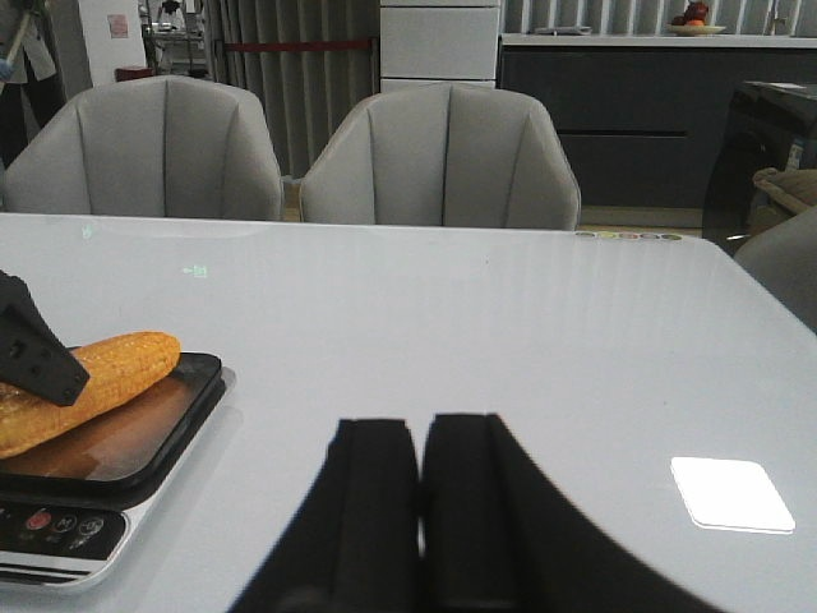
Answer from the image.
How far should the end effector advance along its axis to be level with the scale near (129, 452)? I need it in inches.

8.1 inches

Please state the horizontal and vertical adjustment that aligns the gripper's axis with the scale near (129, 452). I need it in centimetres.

left: 16.2 centimetres, down: 14.2 centimetres

